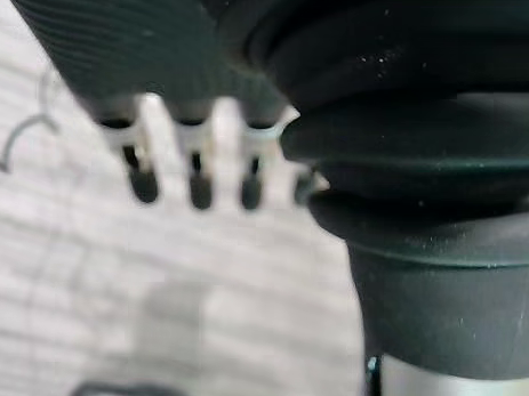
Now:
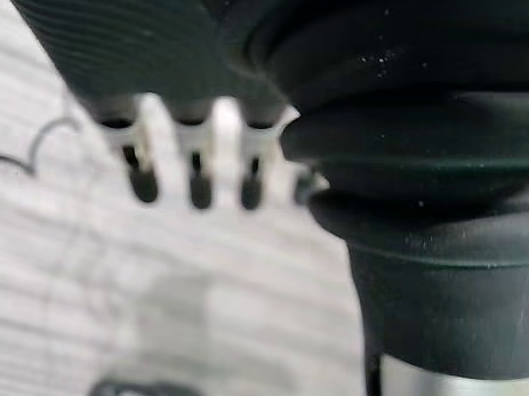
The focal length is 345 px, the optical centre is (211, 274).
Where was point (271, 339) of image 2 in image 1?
[255, 338]
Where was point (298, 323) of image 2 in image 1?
[282, 321]
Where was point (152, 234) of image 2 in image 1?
[133, 236]
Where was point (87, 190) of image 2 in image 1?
[66, 193]
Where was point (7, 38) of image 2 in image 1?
out of view
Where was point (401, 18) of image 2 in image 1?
on the gripper
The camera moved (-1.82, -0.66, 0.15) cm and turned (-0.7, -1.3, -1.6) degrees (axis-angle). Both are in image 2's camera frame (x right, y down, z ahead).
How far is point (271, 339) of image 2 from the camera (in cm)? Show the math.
In image 1: (255, 338)
Lens distortion: small
Without the rotation = (255, 338) rotated by (0.7, 1.3, 1.6) degrees = (261, 335)
Disparity in x = 261 - 271 = -10 px
Pixels from centre = 261 - 211 = 50 px
Depth = (focal length * move right - pixels from centre * move ahead) / disparity = (345 * (-1.82) - 50 * 0.15) / (-10) = (-627.9 - 7.5) / (-10) = -635.4 / (-10) = 63.5 cm
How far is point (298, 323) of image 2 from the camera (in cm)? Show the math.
In image 1: (282, 321)
Lens distortion: small
Without the rotation = (282, 321) rotated by (0.7, 1.3, 1.6) degrees = (289, 319)
Disparity in x = 289 - 298 = -9 px, too small to triangulate
Depth ~ 66.5 cm
